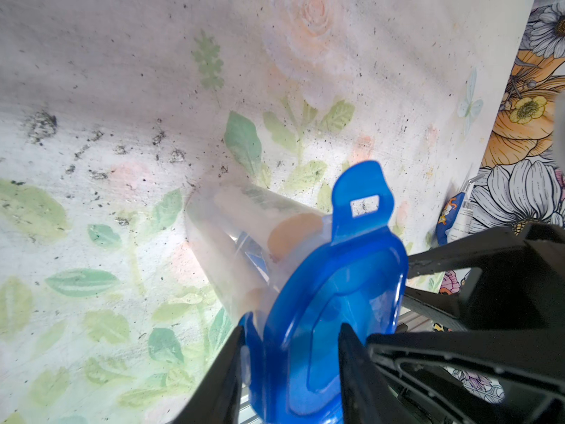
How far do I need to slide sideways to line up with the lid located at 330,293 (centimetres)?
Right 1.3 centimetres.

